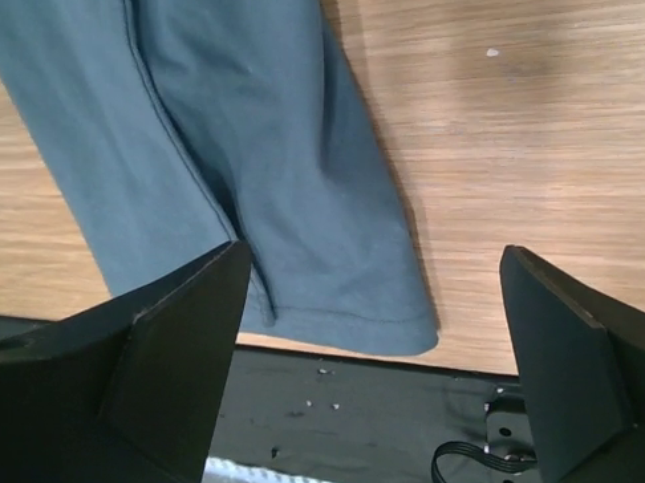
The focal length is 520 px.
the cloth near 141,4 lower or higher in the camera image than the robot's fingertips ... higher
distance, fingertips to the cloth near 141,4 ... 0.150 m
